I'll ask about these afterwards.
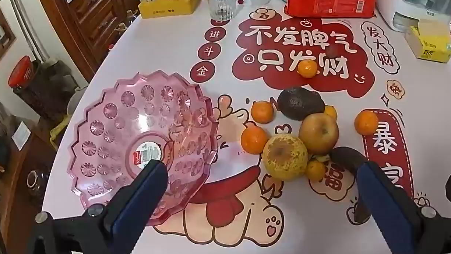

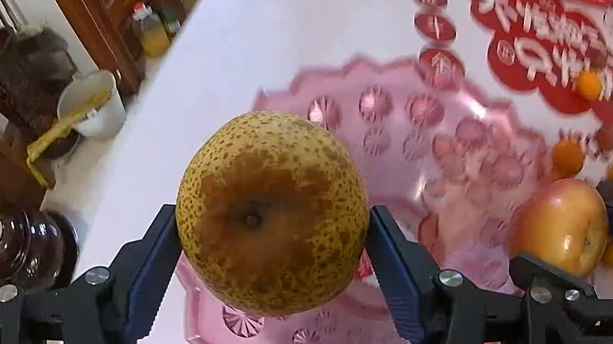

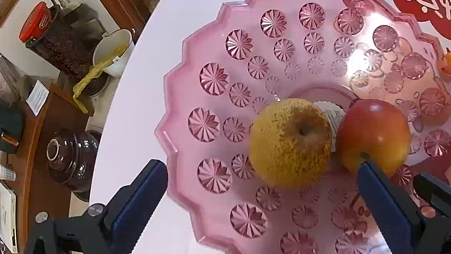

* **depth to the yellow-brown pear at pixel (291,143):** 15.0 cm.
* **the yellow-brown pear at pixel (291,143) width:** 6.1 cm.
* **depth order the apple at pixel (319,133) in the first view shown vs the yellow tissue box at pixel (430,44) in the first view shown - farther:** The yellow tissue box.
